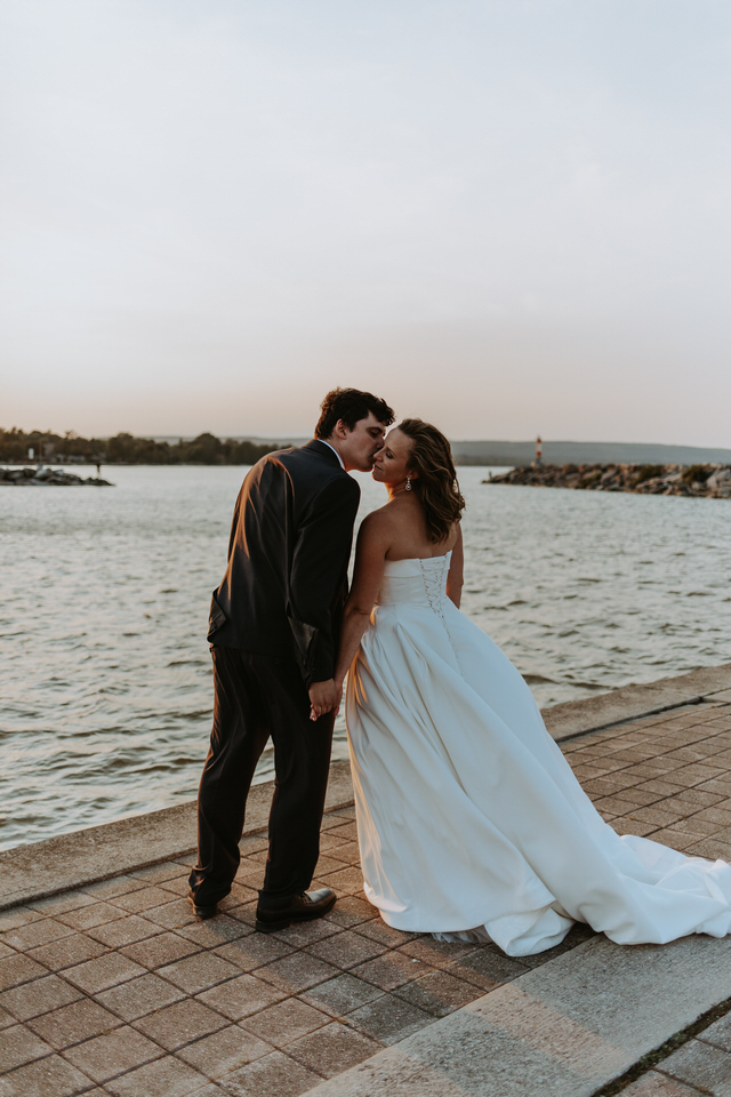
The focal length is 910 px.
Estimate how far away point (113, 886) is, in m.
3.785
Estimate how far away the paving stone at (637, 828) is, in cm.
443.0
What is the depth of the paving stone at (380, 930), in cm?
338.9
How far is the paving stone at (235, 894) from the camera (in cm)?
373.6
